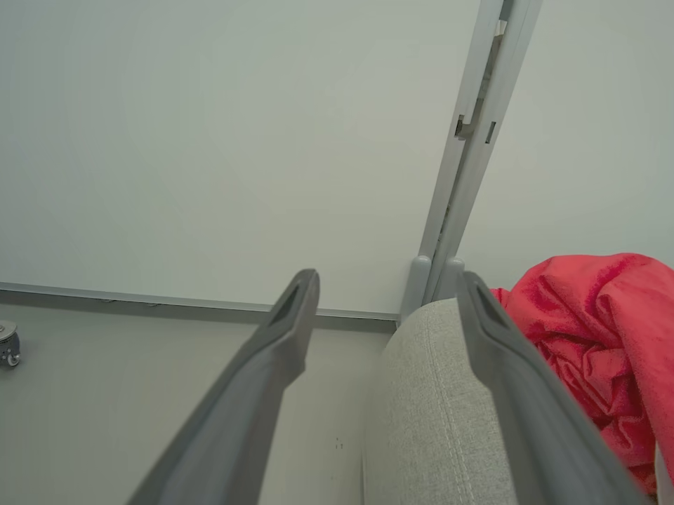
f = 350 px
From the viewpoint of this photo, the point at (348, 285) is 0.723 m away.
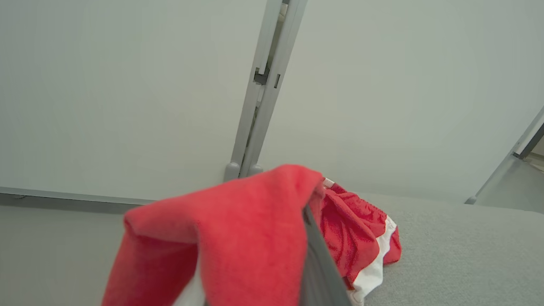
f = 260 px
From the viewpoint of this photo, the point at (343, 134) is 0.770 m away.
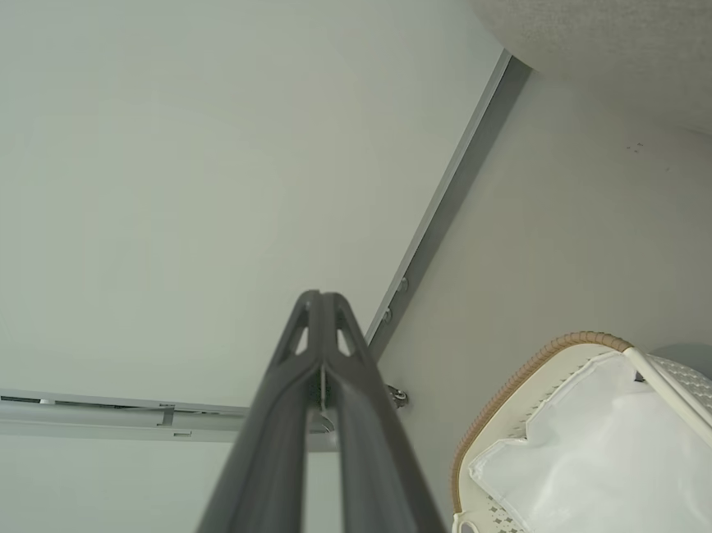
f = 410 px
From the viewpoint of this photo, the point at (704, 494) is 0.355 m away.
